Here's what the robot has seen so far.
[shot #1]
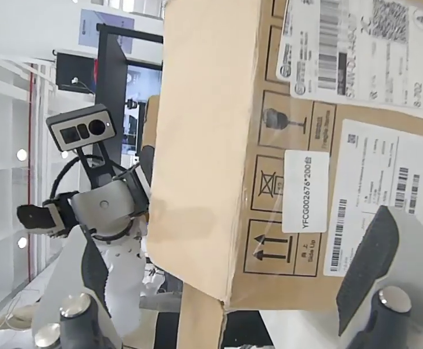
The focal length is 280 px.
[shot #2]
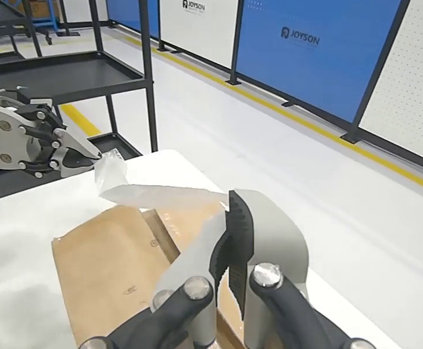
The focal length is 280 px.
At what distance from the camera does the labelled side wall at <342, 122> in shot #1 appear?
around 18.6 cm

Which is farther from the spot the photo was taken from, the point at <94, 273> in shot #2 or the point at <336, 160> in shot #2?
the point at <336, 160> in shot #2

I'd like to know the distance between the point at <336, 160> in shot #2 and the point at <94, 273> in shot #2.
around 199.4 cm

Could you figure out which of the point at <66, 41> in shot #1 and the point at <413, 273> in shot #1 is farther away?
the point at <66, 41> in shot #1

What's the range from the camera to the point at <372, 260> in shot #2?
around 128.0 cm

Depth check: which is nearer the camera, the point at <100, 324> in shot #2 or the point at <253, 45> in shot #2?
the point at <100, 324> in shot #2

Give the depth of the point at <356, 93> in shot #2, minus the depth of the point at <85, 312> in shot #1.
209.4 cm

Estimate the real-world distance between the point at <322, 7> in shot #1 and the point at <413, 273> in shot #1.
around 17.1 cm

